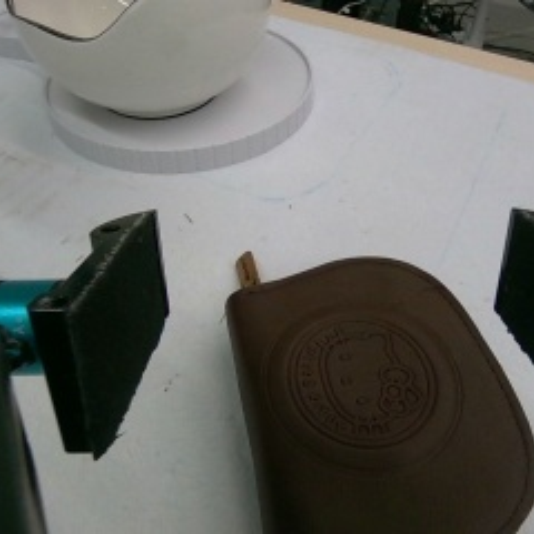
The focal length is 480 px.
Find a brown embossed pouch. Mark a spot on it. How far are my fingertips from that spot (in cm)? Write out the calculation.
Where the fingertips would meet: pixel (330, 304), depth ≈ 11.2 cm
Brown embossed pouch: pixel (392, 448), depth ≈ 13.7 cm
Ahead = object depth - fingertip depth = 13.7 - 11.2 = 2.5 cm
Right of the fingertips ≈ 2.0 cm
Down from the fingertips ≈ 4.3 cm
Distance = √(ahead² + right² + down²) = √(2.5² + 2.0² + 4.3²) = 5.4 cm
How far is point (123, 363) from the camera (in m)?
0.094
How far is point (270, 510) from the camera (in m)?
0.129
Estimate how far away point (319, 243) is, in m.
0.228
